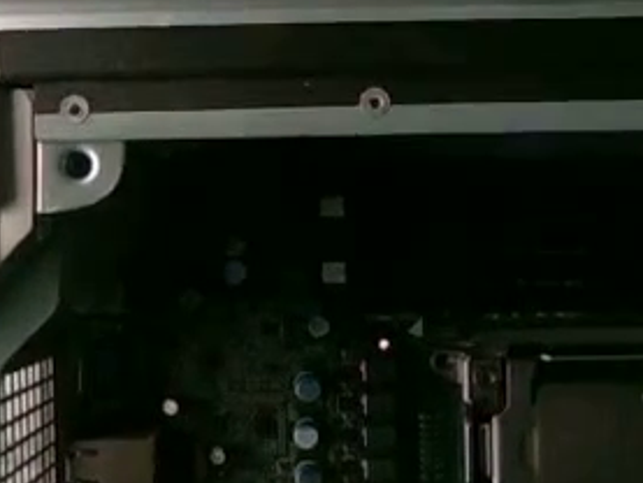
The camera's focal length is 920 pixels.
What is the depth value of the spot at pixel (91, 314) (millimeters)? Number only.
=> 285
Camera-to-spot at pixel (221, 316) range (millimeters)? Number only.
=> 299
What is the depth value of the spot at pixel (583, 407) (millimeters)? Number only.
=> 294
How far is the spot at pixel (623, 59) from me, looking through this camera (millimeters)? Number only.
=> 152
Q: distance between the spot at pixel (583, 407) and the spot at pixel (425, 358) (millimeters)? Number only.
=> 52
